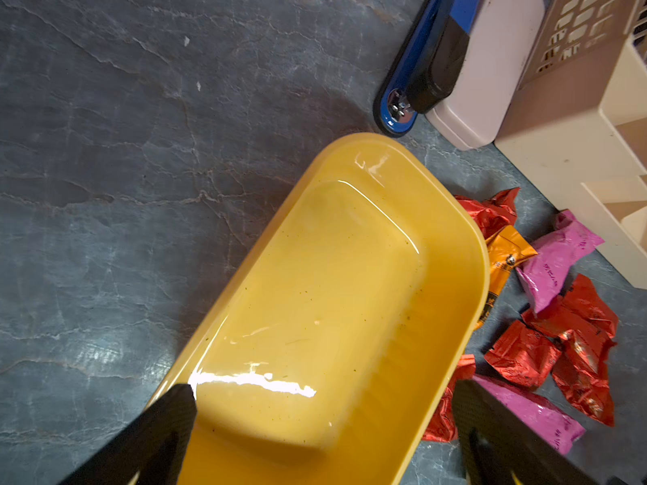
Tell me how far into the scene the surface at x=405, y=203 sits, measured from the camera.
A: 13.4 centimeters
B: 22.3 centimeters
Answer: B
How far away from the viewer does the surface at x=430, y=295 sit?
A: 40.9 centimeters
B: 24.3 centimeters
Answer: B
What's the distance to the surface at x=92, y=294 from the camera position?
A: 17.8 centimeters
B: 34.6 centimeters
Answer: A
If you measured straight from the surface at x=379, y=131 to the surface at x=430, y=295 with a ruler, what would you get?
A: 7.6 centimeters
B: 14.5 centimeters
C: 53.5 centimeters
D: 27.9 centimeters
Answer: B
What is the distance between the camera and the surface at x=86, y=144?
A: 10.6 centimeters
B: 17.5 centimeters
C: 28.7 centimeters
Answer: B
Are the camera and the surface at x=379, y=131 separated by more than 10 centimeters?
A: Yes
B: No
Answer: A
